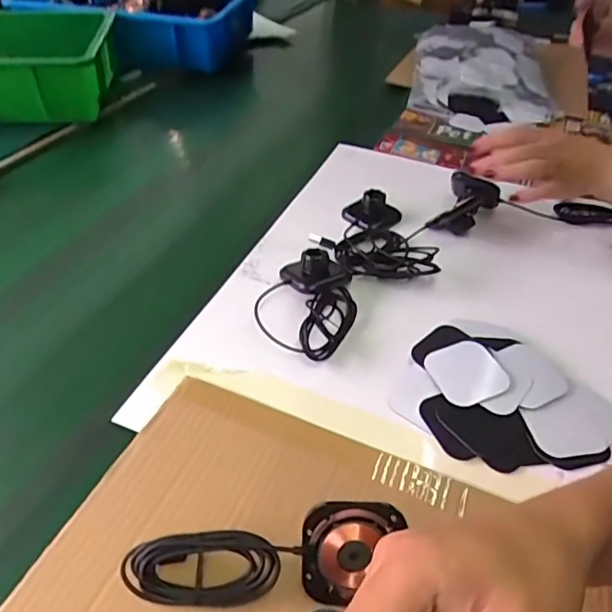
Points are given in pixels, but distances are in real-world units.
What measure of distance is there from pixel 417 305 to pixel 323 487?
0.232 m

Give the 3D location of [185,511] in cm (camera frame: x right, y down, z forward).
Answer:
(-7.7, 13.1, 33.5)

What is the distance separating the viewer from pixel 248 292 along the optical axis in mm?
532

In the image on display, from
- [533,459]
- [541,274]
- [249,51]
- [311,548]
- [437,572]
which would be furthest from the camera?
[249,51]

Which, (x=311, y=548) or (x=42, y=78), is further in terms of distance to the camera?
(x=42, y=78)

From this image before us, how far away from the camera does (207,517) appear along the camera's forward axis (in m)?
0.332

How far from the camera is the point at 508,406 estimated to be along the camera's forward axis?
1.341ft

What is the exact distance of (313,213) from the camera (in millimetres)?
910

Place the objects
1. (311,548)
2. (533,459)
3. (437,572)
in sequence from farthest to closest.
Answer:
1. (533,459)
2. (311,548)
3. (437,572)

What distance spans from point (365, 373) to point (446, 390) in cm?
6.8

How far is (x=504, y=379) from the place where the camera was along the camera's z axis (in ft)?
1.387

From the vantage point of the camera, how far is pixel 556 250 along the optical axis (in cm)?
60.2

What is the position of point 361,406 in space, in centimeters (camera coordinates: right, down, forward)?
(4.4, 7.9, 41.4)

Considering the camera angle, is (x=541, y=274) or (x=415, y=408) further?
(x=541, y=274)

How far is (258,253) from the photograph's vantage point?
0.556 meters

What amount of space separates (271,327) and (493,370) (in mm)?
187

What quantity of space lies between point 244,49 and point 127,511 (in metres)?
1.004

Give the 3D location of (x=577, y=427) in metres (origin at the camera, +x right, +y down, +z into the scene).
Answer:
(0.210, 0.094, 0.406)

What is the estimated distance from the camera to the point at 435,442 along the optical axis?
391 mm

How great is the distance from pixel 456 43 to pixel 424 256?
0.661 meters

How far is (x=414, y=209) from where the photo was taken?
77.9cm

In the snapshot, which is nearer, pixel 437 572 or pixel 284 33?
pixel 437 572

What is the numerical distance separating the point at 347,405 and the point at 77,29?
2.723 ft
